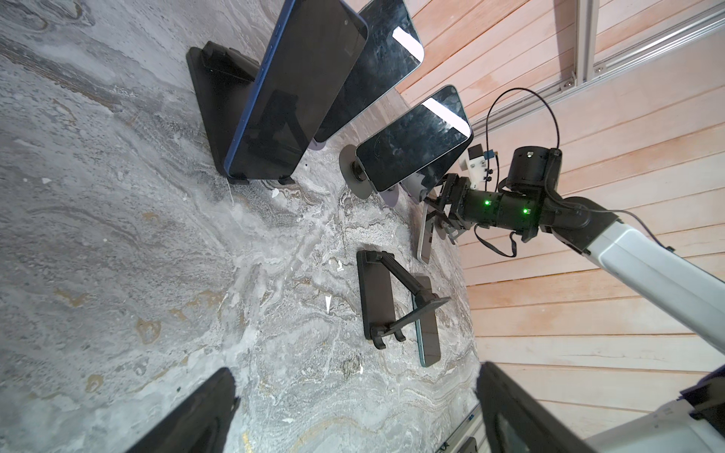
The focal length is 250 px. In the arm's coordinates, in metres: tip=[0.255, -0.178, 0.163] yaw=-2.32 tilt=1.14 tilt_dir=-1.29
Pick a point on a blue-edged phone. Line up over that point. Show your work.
Blue-edged phone: at (315, 46)
Going straight down, the gripper lands at: (193, 370)
Gap right in the picture ≈ -0.014 m (measured in the arm's xy plane; from this camera angle, the point appears right of the landing spot)
Gap up in the picture ≈ 0.190 m
Picture right, in the arm's axes = (cos(yaw), sin(yaw)) = (cos(-2.32), sin(-2.32)) = (-0.681, -0.732)
Picture up, in the arm's axes = (-sin(yaw), cos(yaw)) = (0.732, -0.681)
Move = gap right × picture right + gap up × picture up = -0.014 × (-0.681, -0.732) + 0.190 × (0.732, -0.681) = (0.149, -0.119) m
New position = tip + move = (0.255, -0.178) + (0.149, -0.119) = (0.404, -0.297) m
Distance to move = √(0.149² + (-0.119)²) = 0.191 m
Lined up to begin with (within 0.02 m)? 0.191 ≥ 0.02, so no
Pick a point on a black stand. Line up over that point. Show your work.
Black stand: at (378, 265)
Going straight down, the gripper lands at: (193, 370)
Gap right in the picture ≈ 0.226 m
Gap up in the picture ≈ 0.127 m
Picture right, in the arm's axes = (cos(yaw), sin(yaw)) = (cos(-2.32), sin(-2.32)) = (-0.681, -0.732)
Picture up, in the arm's axes = (-sin(yaw), cos(yaw)) = (0.732, -0.681)
Move = gap right × picture right + gap up × picture up = 0.226 × (-0.681, -0.732) + 0.127 × (0.732, -0.681) = (-0.061, -0.252) m
New position = tip + move = (0.255, -0.178) + (-0.061, -0.252) = (0.194, -0.430) m
Distance to move = √((-0.061)² + (-0.252)²) = 0.259 m
Lined up to begin with (within 0.02 m)? 0.259 ≥ 0.02, so no
